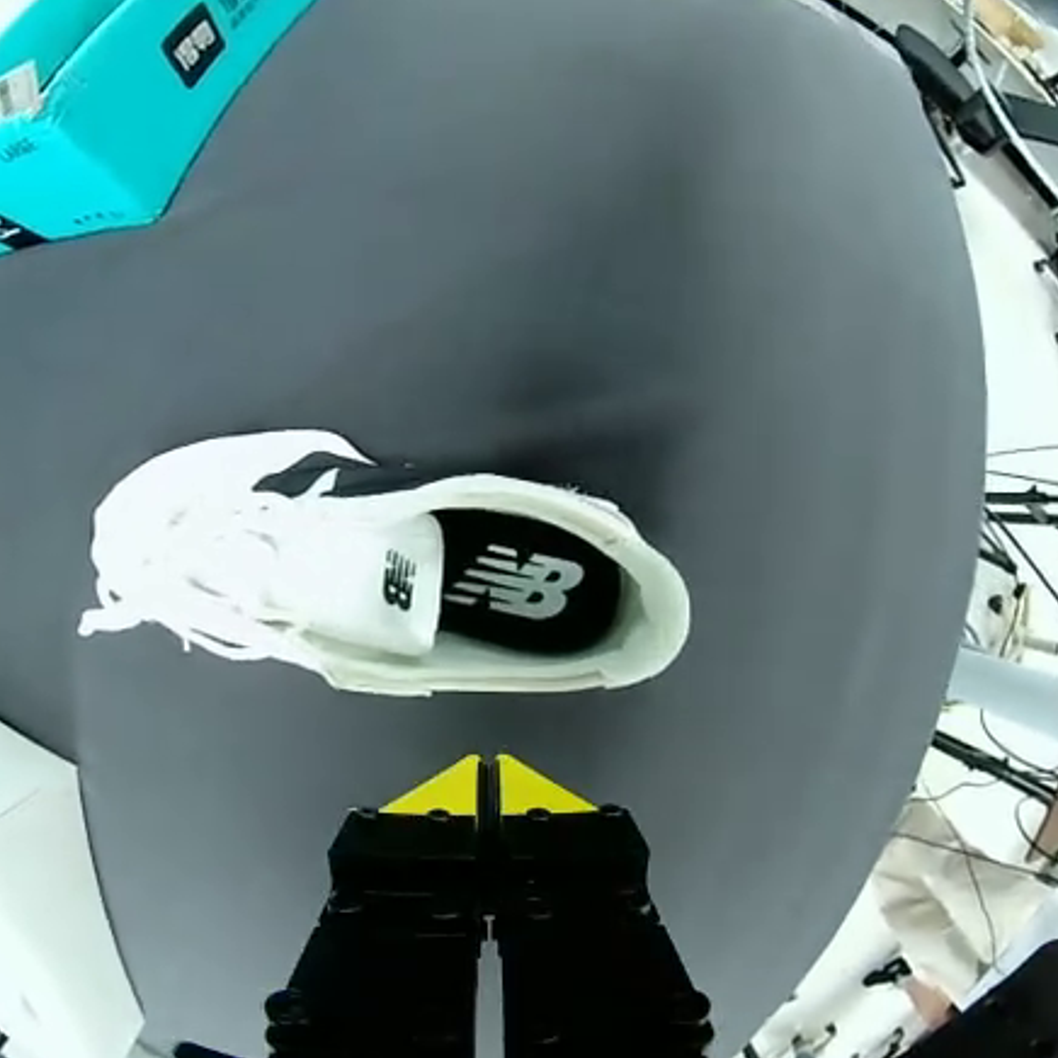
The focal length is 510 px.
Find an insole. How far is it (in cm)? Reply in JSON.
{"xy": [530, 588], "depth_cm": 23.5}
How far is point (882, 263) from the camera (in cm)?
26.4
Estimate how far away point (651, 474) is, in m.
0.270
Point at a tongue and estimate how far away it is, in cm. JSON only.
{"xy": [362, 588], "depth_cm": 18.5}
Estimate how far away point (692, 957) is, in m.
0.304
